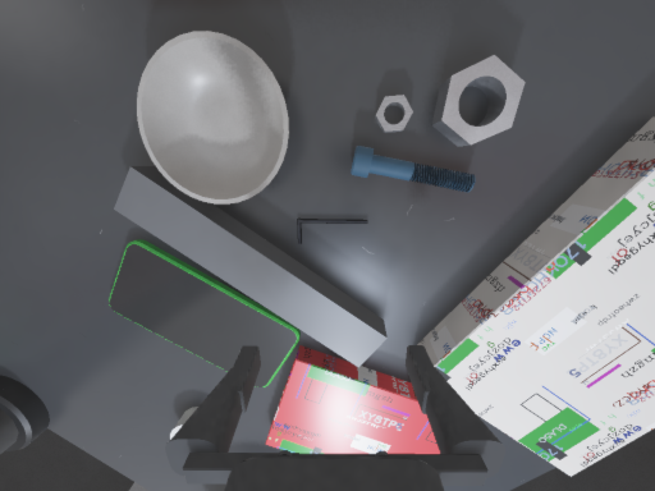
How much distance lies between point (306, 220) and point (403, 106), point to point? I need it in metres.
0.096
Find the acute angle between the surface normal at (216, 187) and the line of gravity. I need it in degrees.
55
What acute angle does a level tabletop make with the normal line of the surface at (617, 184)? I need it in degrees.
0
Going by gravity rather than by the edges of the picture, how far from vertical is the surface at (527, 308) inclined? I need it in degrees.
90
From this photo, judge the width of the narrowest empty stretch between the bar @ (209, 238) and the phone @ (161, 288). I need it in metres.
0.015
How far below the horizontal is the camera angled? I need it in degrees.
71
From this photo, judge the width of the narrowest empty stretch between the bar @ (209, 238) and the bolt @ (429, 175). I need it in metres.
0.078
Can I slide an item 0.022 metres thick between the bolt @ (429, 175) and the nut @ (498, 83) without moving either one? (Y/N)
N
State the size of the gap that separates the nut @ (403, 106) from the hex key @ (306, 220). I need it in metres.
0.058
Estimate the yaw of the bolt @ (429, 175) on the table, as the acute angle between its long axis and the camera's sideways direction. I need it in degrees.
11
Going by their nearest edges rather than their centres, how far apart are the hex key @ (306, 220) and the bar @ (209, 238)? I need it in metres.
0.013
